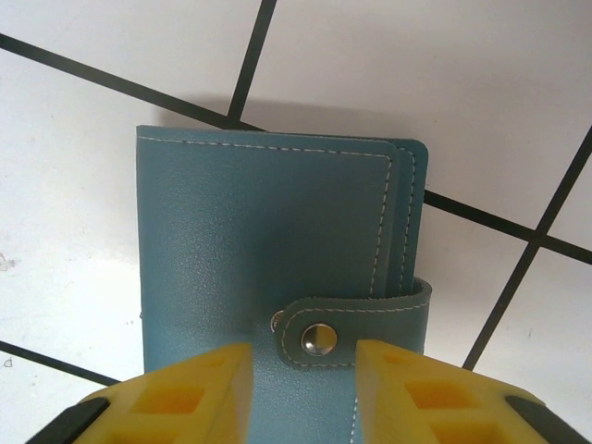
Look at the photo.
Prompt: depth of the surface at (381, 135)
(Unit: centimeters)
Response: The surface at (381, 135) sits about 11 centimeters away.

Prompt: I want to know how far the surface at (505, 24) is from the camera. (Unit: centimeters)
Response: Roughly 10 centimeters from the viewpoint.

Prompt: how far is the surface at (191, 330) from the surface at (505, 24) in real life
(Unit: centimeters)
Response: Around 12 centimeters.

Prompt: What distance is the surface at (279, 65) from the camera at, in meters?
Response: Estimated at 0.10 meters.

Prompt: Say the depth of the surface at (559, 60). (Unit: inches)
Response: I'd say 4 inches.

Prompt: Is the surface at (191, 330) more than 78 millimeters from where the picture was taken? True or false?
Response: True.

